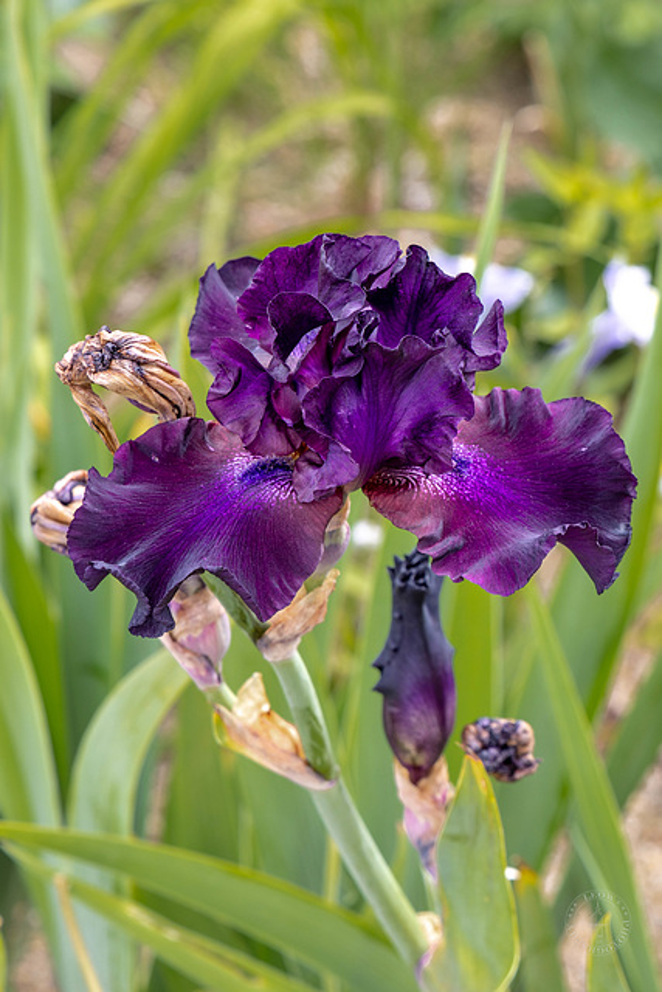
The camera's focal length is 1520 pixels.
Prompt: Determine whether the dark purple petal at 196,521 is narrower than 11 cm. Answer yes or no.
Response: yes

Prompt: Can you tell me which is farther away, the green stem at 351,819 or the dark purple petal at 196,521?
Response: green stem

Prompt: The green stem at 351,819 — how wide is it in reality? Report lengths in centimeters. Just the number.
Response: 0.9

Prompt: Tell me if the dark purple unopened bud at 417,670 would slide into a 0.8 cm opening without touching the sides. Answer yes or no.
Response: no

